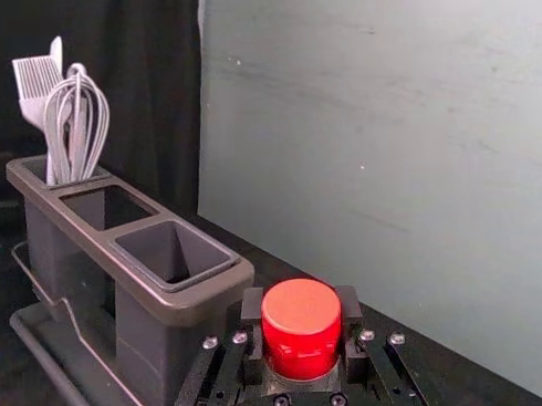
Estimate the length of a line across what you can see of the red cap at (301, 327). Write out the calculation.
Real size ≈ 3.0 cm
Endpoints: (301, 278), (301, 381)
Size in the image = 381 - 278 = 103 px
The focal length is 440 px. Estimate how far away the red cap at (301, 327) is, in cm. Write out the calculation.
Depth = focal length * real size / size in the image = 440 * 3.0 / 103 = 12.8 cm
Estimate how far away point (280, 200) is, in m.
0.940
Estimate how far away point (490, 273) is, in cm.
69.0
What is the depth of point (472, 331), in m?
0.726
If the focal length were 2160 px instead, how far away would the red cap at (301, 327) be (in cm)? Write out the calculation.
Depth = focal length * real size / size in the image = 2160 * 3.0 / 103 = 62.9 cm
